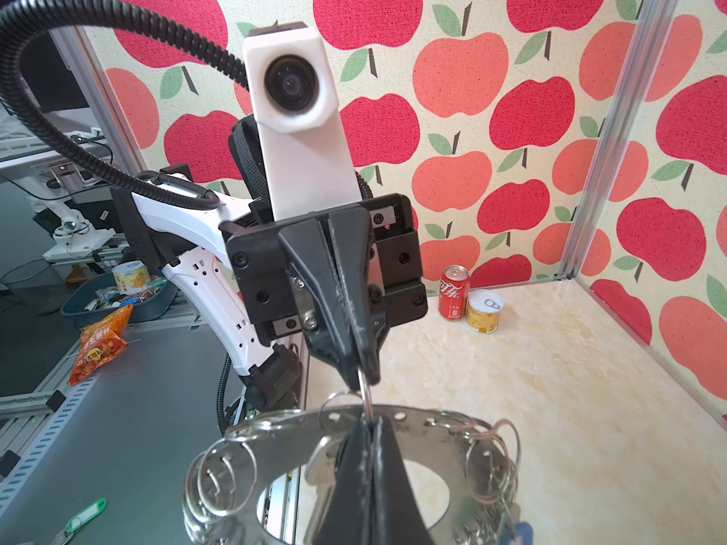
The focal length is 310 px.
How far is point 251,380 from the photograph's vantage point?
0.478 meters

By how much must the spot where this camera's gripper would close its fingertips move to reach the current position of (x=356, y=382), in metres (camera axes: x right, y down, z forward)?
(-0.003, -0.014, 0.001)

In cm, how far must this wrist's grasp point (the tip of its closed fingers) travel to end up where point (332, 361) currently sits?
3.2

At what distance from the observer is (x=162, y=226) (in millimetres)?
370

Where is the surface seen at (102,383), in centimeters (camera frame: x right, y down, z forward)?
(-55.9, 22.1, 68.0)

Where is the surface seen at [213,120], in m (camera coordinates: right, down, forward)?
(-0.295, -0.282, 0.600)

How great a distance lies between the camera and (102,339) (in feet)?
2.260

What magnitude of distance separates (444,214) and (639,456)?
540mm

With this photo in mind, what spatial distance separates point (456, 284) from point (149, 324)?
2.572 feet

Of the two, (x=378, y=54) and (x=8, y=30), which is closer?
(x=8, y=30)

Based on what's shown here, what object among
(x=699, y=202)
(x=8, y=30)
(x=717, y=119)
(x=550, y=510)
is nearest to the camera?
(x=8, y=30)

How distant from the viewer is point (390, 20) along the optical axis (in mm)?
523

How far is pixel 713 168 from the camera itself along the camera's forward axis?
50.0 centimetres

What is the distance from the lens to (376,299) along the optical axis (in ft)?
0.514

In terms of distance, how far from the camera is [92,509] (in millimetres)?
493

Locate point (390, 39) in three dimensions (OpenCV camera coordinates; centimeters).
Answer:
(5.0, -39.8, 53.9)

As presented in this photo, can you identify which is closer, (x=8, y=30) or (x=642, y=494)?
(x=8, y=30)

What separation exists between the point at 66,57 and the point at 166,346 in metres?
0.558

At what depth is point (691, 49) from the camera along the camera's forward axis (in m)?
0.505

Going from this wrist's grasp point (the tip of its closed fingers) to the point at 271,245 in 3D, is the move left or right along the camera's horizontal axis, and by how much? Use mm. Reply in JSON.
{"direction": "left", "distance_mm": 46}

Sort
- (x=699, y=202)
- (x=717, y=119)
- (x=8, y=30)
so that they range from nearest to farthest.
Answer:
(x=8, y=30)
(x=717, y=119)
(x=699, y=202)

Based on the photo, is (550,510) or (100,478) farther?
(100,478)

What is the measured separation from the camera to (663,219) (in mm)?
594

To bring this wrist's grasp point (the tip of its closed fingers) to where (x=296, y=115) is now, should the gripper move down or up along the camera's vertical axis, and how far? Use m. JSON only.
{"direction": "up", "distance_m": 0.112}

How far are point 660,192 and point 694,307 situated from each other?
0.215 m

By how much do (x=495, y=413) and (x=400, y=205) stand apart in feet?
1.698

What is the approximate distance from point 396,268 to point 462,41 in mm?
568
